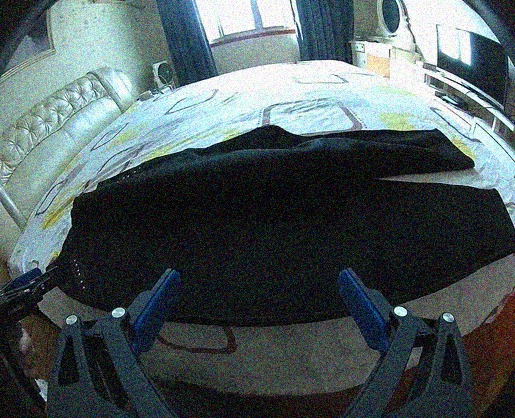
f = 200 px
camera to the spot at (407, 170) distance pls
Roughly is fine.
0.23m
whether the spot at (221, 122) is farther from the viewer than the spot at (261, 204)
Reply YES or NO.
YES
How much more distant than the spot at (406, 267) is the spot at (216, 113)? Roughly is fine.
0.37m
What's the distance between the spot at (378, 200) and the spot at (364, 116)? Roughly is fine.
0.27m
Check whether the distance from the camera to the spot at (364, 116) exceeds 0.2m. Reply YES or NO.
YES
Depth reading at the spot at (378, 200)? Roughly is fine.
0.21m
